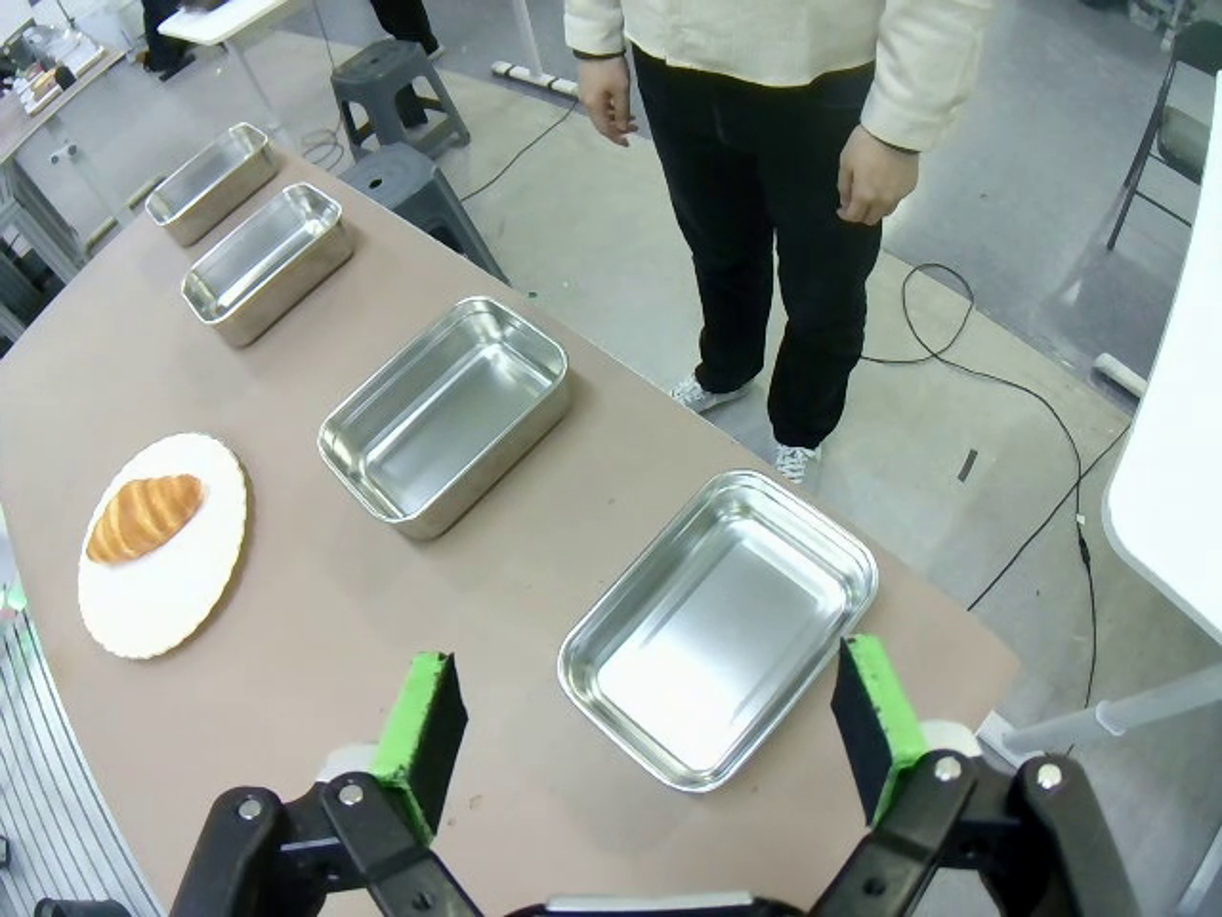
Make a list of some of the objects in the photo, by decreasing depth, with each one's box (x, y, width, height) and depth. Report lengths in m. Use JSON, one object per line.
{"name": "black cable", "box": [302, 0, 44, 172], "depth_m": 2.328}
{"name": "white table", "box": [493, 0, 86, 99], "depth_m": 2.296}
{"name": "gray plastic stool", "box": [330, 40, 140, 120], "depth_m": 1.761}
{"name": "gray plastic stool", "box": [340, 143, 168, 140], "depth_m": 1.458}
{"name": "deep rectangular metal container", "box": [145, 122, 134, 124], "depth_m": 0.718}
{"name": "deep rectangular metal container", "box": [181, 183, 172, 163], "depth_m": 0.685}
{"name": "shallow silver metal tray", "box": [319, 298, 250, 241], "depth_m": 0.561}
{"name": "white plate", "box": [78, 434, 168, 225], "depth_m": 0.508}
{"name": "shallow silver metal tray", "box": [558, 472, 320, 319], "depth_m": 0.442}
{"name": "white table", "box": [981, 128, 241, 785], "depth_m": 0.429}

